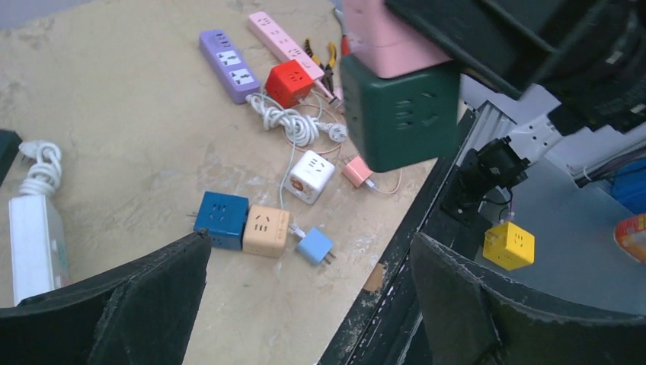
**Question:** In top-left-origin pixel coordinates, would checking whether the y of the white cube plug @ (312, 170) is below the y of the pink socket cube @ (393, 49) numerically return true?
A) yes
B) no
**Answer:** B

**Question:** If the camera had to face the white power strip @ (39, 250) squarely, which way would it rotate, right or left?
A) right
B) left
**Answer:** B

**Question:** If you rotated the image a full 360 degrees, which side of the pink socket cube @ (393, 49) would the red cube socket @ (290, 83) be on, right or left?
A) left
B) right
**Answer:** A

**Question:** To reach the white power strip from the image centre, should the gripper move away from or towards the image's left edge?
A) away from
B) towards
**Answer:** B

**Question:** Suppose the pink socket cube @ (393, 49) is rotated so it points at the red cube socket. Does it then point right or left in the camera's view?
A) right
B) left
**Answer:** B

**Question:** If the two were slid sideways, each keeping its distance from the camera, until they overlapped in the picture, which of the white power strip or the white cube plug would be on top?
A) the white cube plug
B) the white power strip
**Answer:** B

